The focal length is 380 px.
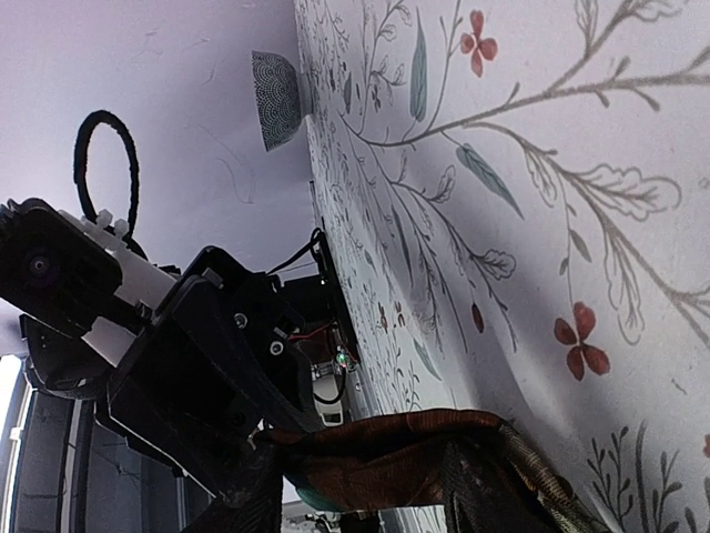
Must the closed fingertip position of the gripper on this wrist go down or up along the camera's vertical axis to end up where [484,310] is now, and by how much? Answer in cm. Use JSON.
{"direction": "up", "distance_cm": 4.0}

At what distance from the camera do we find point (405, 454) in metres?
0.091

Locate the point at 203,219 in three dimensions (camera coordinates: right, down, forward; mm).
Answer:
(-267, -77, 618)

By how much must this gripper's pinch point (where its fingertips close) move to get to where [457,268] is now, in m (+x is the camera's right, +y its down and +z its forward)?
(0.028, -0.051, 0.014)

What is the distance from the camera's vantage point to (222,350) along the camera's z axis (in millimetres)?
118

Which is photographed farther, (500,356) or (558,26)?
(500,356)

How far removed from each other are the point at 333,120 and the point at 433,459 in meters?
0.244

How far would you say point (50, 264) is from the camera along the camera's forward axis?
0.102 m

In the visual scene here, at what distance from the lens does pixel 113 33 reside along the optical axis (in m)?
0.385

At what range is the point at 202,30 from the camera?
16.69 inches

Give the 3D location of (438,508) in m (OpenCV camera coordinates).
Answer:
(0.046, 0.137, 0.178)

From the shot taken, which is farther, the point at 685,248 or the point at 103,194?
the point at 103,194

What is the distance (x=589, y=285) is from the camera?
5.3 cm

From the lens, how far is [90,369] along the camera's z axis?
17.6cm

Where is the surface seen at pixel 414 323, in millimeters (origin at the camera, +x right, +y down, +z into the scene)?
(25, 26, 164)

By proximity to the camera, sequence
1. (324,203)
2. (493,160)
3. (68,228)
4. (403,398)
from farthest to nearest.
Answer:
(324,203)
(403,398)
(68,228)
(493,160)

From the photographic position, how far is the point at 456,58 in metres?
0.078

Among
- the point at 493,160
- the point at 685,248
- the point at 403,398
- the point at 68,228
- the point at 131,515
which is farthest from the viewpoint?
the point at 131,515

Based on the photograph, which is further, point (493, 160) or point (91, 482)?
point (91, 482)

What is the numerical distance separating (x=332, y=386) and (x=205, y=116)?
1.999ft

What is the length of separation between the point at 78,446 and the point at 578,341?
346.0 cm

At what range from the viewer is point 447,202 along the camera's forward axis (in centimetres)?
10.5

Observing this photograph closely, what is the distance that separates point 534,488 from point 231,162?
593 millimetres

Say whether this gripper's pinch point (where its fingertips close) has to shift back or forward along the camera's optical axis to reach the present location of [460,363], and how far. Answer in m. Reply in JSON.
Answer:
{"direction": "forward", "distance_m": 0.024}

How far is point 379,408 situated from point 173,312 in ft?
0.836

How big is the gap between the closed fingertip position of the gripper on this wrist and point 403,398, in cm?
13.0

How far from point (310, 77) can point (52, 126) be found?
43.6cm
